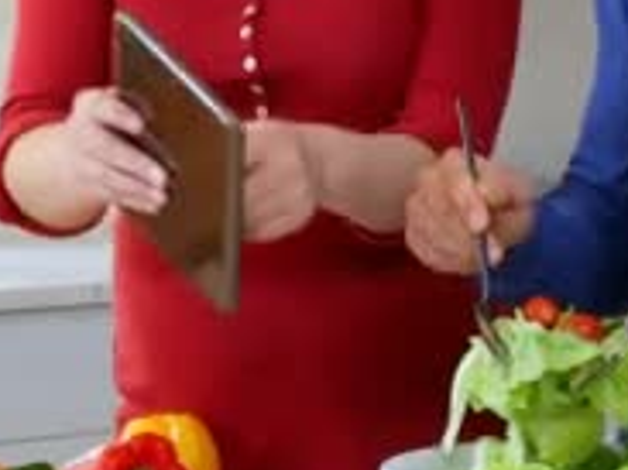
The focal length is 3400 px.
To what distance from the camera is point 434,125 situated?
2646 millimetres

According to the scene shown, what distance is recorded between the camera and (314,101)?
2733 mm

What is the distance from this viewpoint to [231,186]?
2.23m

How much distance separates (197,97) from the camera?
7.48ft

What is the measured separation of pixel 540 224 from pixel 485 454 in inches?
17.0

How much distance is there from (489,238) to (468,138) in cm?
12

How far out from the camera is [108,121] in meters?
2.46

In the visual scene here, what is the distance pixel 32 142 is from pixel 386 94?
0.30 m

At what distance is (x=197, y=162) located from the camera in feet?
7.67

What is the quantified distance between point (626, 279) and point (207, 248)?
46cm

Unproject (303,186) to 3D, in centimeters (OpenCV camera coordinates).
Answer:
(-1, -4, 250)

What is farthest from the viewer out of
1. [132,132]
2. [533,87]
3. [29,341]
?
[533,87]

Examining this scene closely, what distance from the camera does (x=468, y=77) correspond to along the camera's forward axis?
2673 mm

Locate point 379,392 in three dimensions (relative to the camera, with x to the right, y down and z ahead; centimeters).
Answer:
(5, 13, 275)

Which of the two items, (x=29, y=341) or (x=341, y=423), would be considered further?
(x=29, y=341)

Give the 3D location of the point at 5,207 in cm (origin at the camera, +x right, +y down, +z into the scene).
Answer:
(-25, -2, 273)

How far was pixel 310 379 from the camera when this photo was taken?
2740 mm

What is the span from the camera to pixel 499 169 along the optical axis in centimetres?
248

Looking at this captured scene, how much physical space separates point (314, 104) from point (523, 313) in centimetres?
53

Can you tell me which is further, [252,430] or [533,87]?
[533,87]

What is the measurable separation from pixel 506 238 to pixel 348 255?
262mm

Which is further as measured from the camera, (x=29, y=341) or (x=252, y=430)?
(x=29, y=341)

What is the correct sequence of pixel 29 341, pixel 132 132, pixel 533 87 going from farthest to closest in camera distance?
pixel 533 87 > pixel 29 341 > pixel 132 132
